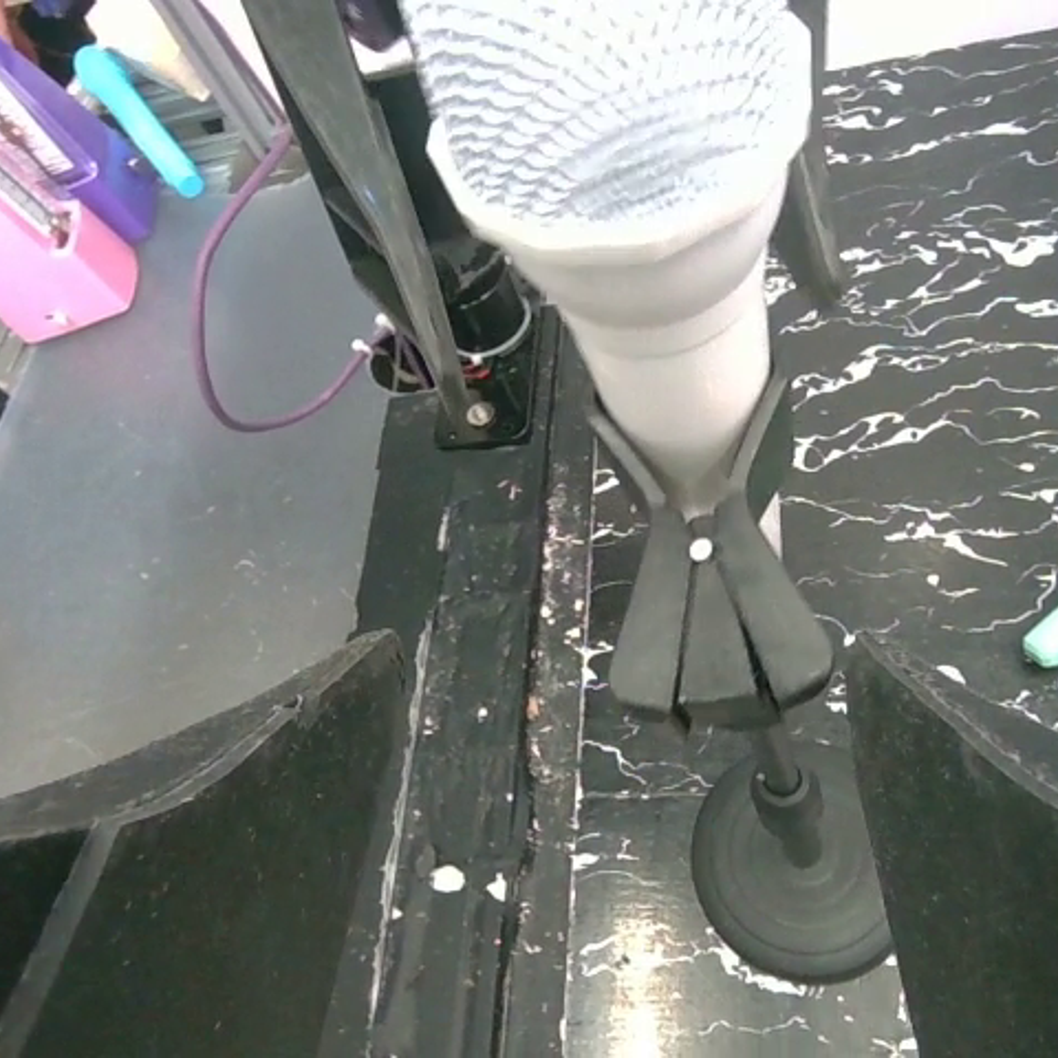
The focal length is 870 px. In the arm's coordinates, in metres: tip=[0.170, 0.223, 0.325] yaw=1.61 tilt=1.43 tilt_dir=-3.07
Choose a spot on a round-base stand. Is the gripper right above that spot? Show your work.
Round-base stand: at (807, 924)
Spot straight below the gripper: (623, 657)
Gap right in the picture ≈ 0.021 m
Gap up in the picture ≈ 0.000 m
Picture right, in the arm's axes = (cos(yaw), sin(yaw)) = (cos(1.61), sin(1.61)) = (-0.039, 0.999)
Picture up, in the arm's axes = (-sin(yaw), cos(yaw)) = (-0.999, -0.039)
Move = gap right · picture right + gap up · picture up = 0.021 · (-0.039, 0.999) + 0.000 · (-0.999, -0.039) = (-0.001, 0.021) m
Target = tip + move = (0.170, 0.223) + (-0.001, 0.021) = (0.169, 0.244) m
Length of the move = √((-0.001)² + 0.021²) = 0.021 m
Lined up (within 0.02 m)? 0.021 ≥ 0.02, so no
